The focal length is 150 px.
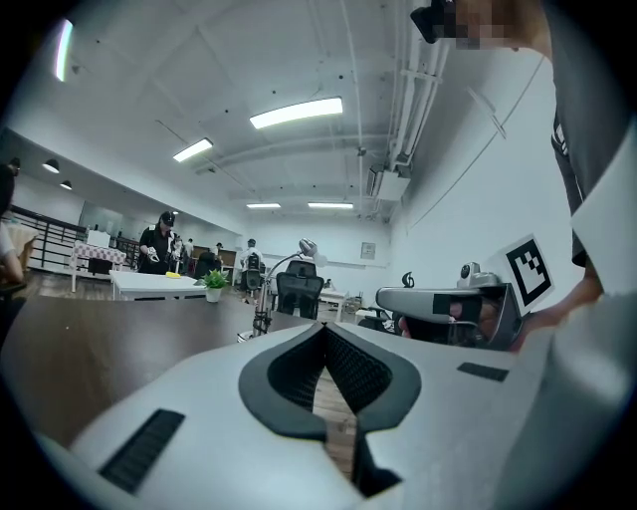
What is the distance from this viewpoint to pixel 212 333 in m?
0.50

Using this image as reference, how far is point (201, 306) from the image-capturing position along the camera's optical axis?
731 millimetres

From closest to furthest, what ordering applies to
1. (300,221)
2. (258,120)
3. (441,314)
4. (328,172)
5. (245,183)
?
(441,314) → (258,120) → (328,172) → (245,183) → (300,221)

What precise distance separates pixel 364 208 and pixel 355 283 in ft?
7.76

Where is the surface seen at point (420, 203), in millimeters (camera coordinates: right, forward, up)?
(1727, 2255, 863)

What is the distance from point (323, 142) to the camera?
2502 mm

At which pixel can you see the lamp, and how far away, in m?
(265, 316), 0.489 m

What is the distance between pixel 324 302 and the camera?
13.637 ft

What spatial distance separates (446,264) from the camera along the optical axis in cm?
141.7

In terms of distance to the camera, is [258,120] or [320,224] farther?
[320,224]

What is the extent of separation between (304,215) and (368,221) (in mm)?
2239

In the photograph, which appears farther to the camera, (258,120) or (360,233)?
(360,233)

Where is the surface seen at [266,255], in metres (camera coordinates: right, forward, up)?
(-1.944, 5.193, -0.071)

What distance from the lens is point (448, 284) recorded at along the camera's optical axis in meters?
1.32

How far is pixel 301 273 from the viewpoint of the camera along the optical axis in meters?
1.50

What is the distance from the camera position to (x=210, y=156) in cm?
294.1

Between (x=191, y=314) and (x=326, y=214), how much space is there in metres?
4.81

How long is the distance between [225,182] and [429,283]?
563.4 cm
